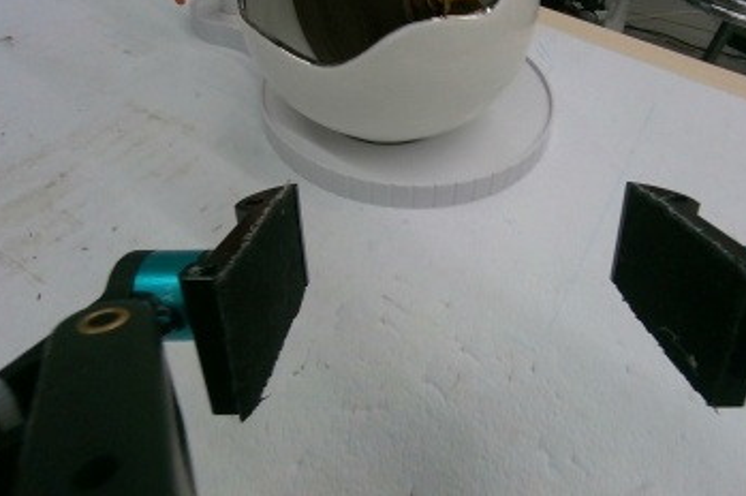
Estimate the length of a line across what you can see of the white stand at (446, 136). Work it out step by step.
Real span: about 14.2 cm
Edge pixels: (279, 153), (547, 127)
Apparent span = sqrt((547 - 279)^2 + (153 - 127)^2) = 269 px
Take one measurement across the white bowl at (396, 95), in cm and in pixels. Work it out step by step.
Real span: about 11.3 cm
Edge pixels: (257, 63), (522, 63)
Apparent span = 522 - 257 = 265 px
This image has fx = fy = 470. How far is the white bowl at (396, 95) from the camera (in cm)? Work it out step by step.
Distance = focal length * real span / apparent span = 470 * 11.3 / 265 = 20.0 cm
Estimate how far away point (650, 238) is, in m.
0.097
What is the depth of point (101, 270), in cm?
19.1
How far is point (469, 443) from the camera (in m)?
0.158
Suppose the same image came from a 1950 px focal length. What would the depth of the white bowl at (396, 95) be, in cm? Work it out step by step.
Distance = focal length * real span / apparent span = 1950 * 11.3 / 265 = 83.2 cm
